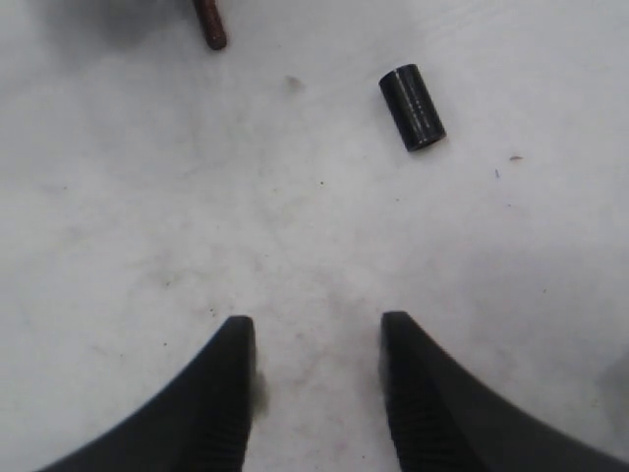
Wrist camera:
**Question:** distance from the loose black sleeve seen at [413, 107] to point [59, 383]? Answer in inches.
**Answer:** Roughly 8.2 in.

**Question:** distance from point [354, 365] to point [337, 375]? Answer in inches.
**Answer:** Roughly 0.3 in.

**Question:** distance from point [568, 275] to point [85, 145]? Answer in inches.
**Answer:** Roughly 9.0 in.

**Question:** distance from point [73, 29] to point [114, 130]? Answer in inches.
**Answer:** Roughly 2.2 in.

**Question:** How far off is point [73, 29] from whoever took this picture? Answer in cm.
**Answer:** Around 23.9 cm.

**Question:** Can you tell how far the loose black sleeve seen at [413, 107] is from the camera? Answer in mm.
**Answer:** The camera is 203 mm from the loose black sleeve seen at [413, 107].

